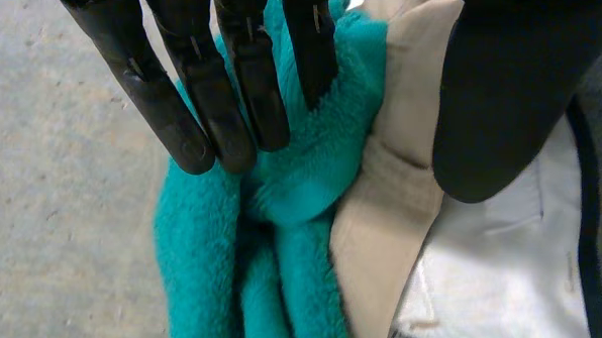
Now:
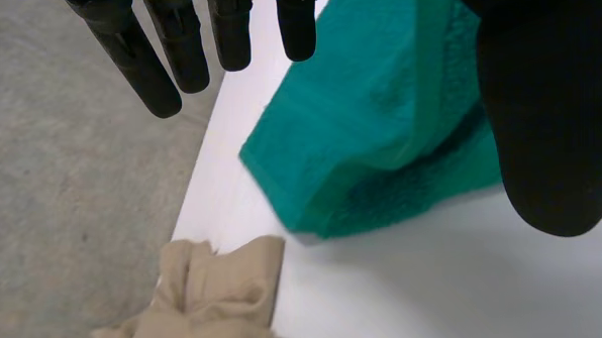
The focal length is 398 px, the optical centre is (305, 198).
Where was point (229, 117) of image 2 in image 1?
out of view
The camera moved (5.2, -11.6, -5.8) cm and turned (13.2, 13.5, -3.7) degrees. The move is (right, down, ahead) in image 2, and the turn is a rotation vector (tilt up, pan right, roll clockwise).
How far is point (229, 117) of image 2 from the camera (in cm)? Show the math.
In image 1: out of view, so can't triangulate
Estimated depth ≈ 51.1 cm
